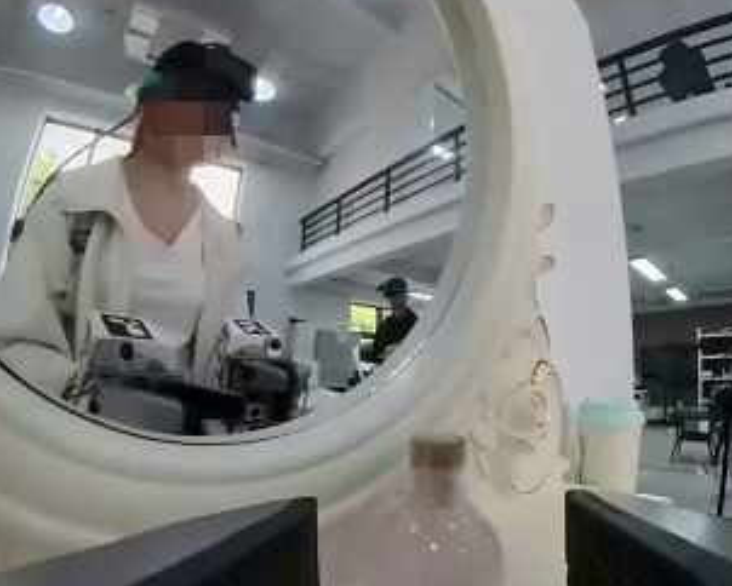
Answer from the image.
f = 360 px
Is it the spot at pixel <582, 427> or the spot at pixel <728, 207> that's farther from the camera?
spot at pixel <728, 207>
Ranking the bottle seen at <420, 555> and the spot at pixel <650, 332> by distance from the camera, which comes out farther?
spot at pixel <650, 332>
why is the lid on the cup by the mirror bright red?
It isn't red, the cup's lid is pale teal.
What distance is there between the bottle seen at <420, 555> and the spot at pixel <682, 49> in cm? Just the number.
383
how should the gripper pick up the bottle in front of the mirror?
grip gently, keep it upright
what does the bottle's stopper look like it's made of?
cork or wood
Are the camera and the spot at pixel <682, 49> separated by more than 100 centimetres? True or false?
true
